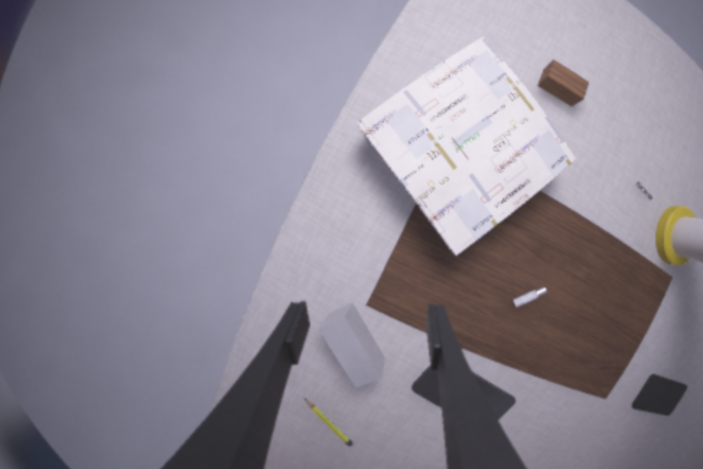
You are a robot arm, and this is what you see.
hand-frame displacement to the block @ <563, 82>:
0.211 m to the right, 0.106 m up, 0.263 m forward
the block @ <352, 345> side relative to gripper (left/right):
left
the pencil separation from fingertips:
0.383 m
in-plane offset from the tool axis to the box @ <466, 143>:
0.082 m to the right, 0.030 m up
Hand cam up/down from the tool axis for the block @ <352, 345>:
down
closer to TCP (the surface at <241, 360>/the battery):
the battery
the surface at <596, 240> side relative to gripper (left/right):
right
